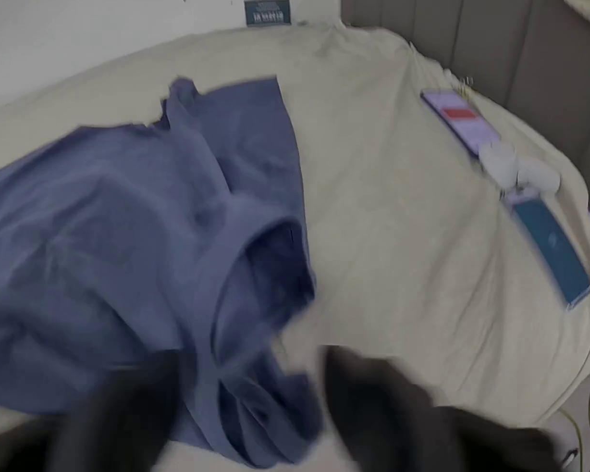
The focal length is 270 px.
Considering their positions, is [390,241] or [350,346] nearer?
[350,346]

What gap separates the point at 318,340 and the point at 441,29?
0.629 m

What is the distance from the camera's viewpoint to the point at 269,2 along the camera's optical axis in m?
0.798

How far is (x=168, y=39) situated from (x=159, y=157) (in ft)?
2.956

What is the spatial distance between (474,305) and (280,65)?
1.613 ft

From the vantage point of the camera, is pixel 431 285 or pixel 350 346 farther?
pixel 431 285

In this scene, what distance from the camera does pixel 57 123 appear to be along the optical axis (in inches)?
14.44

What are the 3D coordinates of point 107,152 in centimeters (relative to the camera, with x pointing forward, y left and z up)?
(28.6, 24.0, 11.0)

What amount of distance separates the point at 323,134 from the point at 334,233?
14.2 centimetres

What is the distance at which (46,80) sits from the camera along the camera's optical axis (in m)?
0.683

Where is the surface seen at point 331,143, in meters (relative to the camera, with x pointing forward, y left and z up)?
(0.298, -0.044, 0.104)

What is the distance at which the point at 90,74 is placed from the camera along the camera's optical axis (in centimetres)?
59.5

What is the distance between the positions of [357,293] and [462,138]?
0.939ft

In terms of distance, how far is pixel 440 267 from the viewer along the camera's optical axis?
0.210m

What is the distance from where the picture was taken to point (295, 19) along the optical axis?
0.876 metres

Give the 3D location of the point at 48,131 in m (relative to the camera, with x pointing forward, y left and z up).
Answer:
(0.348, 0.465, 0.202)

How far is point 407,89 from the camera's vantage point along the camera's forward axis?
39.5 cm

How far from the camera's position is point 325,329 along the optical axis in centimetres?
18.1

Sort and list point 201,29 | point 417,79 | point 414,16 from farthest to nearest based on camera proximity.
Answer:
point 201,29
point 414,16
point 417,79

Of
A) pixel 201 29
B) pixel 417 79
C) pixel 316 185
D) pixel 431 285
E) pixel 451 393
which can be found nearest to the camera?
pixel 451 393

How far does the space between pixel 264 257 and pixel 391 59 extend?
54.3 centimetres

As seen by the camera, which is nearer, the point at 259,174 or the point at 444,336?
the point at 444,336

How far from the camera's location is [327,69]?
0.437 metres
